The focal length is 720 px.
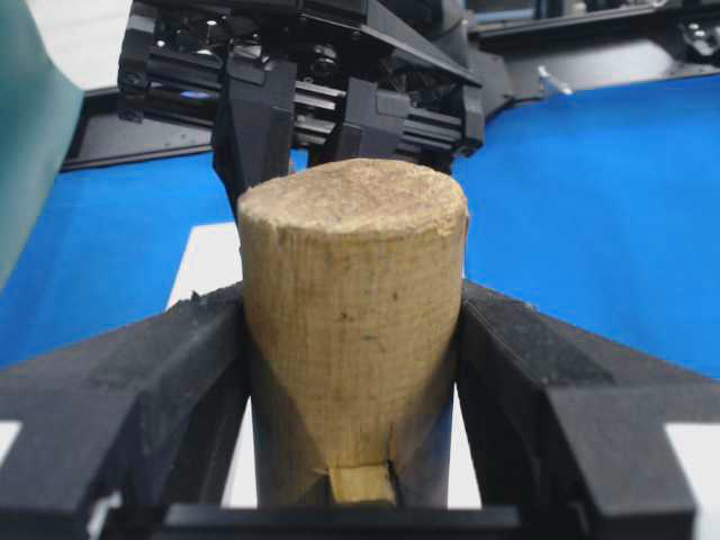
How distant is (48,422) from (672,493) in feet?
0.24

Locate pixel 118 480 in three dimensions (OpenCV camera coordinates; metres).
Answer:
(-0.029, 0.027, 0.089)

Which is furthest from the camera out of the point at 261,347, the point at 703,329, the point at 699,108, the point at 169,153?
the point at 169,153

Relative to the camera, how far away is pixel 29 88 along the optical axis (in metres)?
0.74

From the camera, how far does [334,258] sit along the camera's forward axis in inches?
4.48

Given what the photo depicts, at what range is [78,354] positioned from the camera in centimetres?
10.6

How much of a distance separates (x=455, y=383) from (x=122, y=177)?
0.62 metres

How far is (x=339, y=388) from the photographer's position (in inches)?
4.84

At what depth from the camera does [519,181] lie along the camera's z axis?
1.973 feet

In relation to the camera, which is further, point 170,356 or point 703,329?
point 703,329

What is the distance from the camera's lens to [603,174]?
591mm

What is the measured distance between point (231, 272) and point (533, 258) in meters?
0.23

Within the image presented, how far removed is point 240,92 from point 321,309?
0.490 ft

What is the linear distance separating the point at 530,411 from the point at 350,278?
1.36 inches

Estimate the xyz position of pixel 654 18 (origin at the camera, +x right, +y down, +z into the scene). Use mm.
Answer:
(336, -273, 784)

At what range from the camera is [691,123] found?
627 millimetres

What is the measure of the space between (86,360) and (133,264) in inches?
20.15

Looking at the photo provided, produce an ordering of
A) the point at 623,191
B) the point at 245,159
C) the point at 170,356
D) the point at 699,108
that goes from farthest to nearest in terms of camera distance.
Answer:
the point at 699,108
the point at 623,191
the point at 245,159
the point at 170,356

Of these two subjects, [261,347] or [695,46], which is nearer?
[261,347]

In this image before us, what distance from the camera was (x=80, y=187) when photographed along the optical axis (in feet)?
2.31

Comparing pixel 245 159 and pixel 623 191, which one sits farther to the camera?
pixel 623 191

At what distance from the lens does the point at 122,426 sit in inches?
3.52

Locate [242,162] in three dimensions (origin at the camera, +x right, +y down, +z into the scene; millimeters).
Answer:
(-36, -35, 245)
